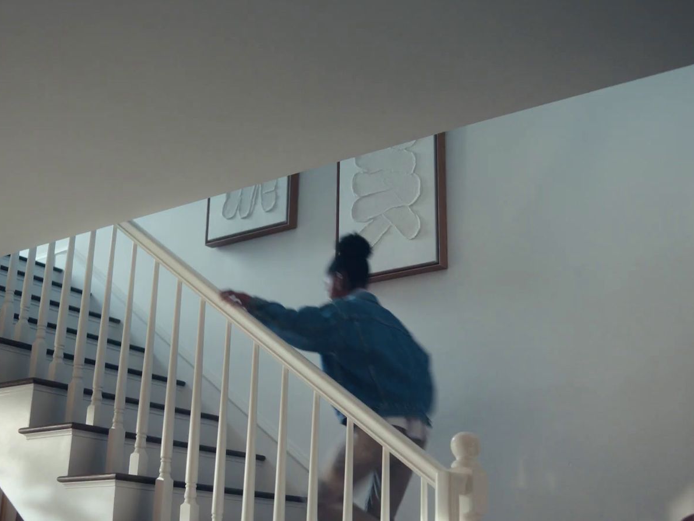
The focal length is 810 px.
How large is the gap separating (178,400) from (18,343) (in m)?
1.06

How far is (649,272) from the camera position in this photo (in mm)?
2974

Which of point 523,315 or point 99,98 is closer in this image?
point 99,98

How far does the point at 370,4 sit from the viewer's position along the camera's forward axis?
174cm

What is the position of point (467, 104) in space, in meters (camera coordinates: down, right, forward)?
(-0.41, 0.32, 2.14)

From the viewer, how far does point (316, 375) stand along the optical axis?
239 cm

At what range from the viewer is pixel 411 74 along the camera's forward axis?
79.1 inches

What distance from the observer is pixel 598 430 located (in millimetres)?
2949

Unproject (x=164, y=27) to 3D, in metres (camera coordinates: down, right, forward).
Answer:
(-0.53, -0.41, 1.84)

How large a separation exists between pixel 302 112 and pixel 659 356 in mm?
1605

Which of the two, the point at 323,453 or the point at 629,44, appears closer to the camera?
the point at 629,44

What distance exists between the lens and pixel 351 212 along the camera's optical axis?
12.6 feet

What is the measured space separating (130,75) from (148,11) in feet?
0.98

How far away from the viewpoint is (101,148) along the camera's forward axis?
8.02ft

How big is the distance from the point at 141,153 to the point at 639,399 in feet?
6.29

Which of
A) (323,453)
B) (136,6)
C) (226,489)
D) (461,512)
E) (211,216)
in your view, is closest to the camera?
(136,6)

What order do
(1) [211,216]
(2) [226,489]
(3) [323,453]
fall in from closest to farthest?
(2) [226,489] < (3) [323,453] < (1) [211,216]

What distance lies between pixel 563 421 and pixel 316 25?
1.88 meters

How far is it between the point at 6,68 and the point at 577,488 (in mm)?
2326

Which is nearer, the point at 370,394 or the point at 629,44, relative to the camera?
the point at 629,44

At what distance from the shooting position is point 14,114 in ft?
7.32

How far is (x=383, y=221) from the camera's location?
3721mm

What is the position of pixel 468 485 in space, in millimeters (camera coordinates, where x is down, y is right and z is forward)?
(577, 313, 2079)
